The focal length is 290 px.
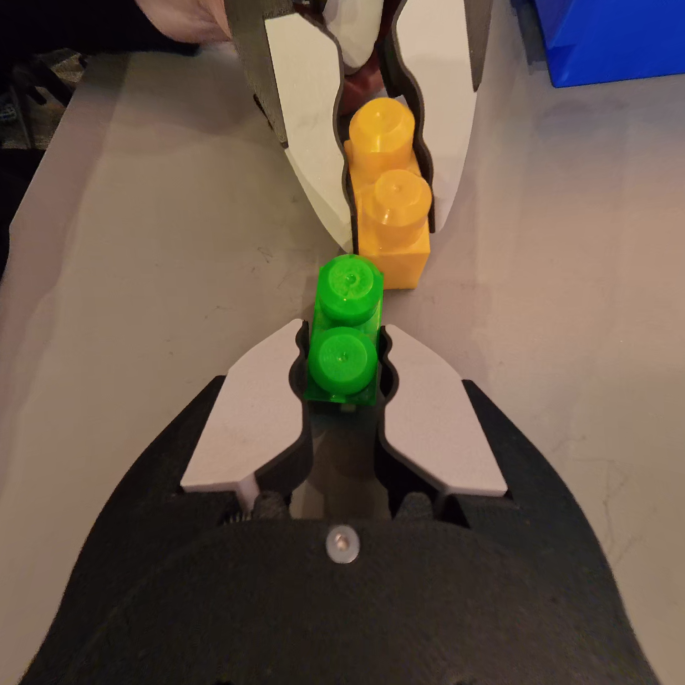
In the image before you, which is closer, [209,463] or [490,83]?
[209,463]

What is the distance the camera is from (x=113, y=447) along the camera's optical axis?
15.4 centimetres

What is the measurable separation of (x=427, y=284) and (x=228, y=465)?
0.443 ft

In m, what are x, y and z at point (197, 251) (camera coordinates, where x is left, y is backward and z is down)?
(0.093, -0.184, -0.058)

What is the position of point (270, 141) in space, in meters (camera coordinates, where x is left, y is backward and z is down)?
(0.051, -0.203, -0.142)

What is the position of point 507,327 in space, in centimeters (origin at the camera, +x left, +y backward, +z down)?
(-8.6, -15.0, -0.8)

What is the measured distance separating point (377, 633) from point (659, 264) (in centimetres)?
21.1

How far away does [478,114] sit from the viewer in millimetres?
190

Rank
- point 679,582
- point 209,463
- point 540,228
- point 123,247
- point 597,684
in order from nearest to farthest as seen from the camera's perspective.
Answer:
point 597,684 → point 209,463 → point 679,582 → point 540,228 → point 123,247

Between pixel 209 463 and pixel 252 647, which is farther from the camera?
pixel 209 463

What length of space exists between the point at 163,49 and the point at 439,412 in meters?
0.364

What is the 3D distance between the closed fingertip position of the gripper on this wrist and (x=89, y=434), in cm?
15.1

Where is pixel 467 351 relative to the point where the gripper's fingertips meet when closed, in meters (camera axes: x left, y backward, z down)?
(-0.064, -0.004, 0.012)

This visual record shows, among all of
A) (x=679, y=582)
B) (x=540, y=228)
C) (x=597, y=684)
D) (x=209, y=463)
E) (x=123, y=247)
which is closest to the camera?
(x=597, y=684)

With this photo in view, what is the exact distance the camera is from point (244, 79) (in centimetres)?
22.3

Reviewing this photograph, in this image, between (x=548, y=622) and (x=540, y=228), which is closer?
(x=548, y=622)

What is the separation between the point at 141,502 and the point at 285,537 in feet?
0.108

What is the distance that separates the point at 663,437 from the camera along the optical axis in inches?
5.07

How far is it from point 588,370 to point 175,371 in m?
0.216

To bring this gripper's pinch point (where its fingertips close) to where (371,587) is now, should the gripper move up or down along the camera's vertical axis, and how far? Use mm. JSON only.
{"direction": "down", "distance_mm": 46}

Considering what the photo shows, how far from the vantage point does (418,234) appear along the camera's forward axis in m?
0.124

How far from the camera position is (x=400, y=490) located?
73 millimetres

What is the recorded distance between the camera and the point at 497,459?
69 mm

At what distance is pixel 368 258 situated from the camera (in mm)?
131

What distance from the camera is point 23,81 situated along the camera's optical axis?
4.179 ft

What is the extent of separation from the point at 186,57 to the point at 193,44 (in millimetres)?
13

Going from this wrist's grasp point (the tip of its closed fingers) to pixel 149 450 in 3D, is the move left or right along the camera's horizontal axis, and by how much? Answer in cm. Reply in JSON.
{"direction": "left", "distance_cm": 4.8}
